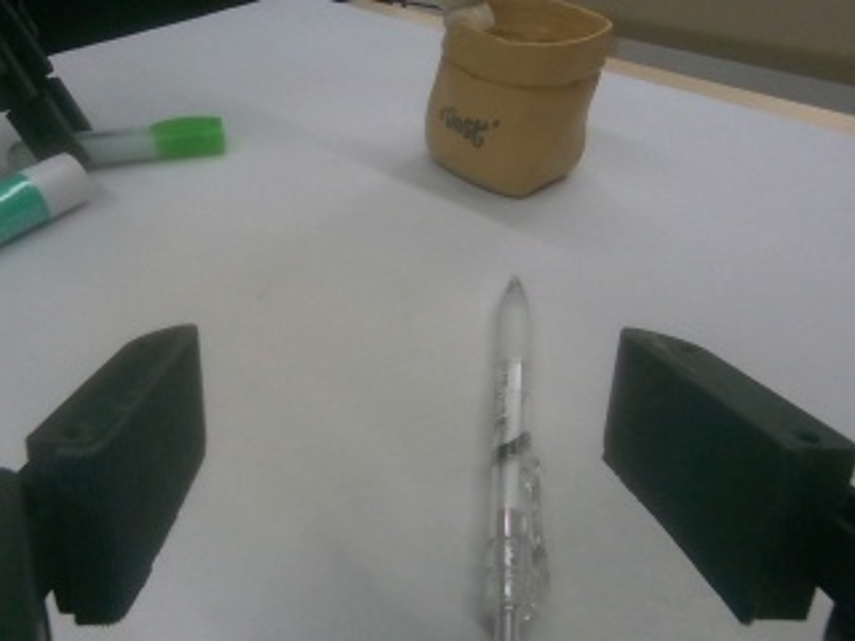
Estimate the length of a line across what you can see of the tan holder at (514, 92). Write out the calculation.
Real size: about 7.7 cm
Edge pixels: (435, 78), (587, 109)
Size in pixels = sqrt((587 - 435)^2 + (109 - 78)^2) = 155 px
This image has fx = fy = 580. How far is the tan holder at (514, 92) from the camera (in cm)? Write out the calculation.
Distance = focal length * real size / size in pixels = 580 * 7.7 / 155 = 28.8 cm
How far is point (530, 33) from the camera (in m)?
0.310
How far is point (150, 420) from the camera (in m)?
0.077
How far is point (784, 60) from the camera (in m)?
1.449
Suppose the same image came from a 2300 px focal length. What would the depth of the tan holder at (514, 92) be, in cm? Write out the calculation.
Distance = focal length * real size / size in pixels = 2300 * 7.7 / 155 = 114.3 cm
